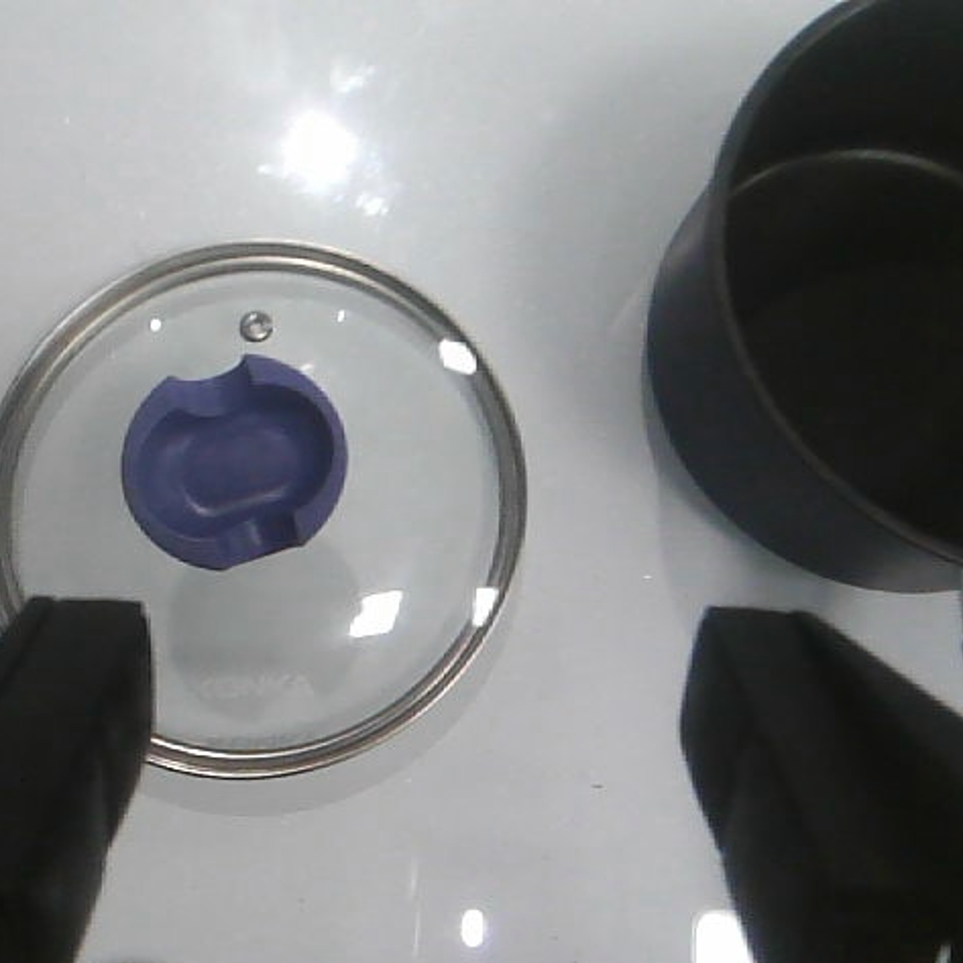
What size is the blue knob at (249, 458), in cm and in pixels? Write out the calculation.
Physical span ≈ 6.0 cm
Edge pixels: (124, 493), (342, 434)
Span in the image = √((342 - 124)² + (493 - 434)²) = 226 px
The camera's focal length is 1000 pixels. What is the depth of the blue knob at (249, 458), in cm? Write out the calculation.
Distance from the camera = focal length × physical span / span in the image = 1000 × 6.0 / 226 = 26.5 cm
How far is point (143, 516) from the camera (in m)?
0.27
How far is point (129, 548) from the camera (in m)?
0.32
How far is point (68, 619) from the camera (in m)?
0.10
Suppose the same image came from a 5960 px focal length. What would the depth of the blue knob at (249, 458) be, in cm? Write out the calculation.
Distance from the camera = focal length × physical span / span in the image = 5960 × 6.0 / 226 = 158.2 cm
